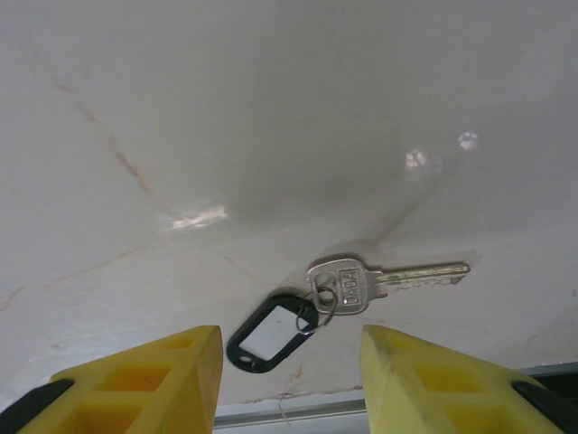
Input: How far away is the key at (362, 282) from the hand's fingertips? I need it in centimetres. A rough figure will do.
Output: 4
